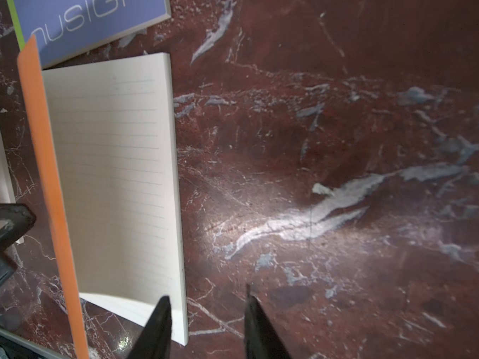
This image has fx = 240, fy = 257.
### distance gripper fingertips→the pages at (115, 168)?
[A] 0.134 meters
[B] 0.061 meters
A

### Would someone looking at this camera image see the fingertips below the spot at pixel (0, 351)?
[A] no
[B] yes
A

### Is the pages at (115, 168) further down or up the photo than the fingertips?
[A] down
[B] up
B

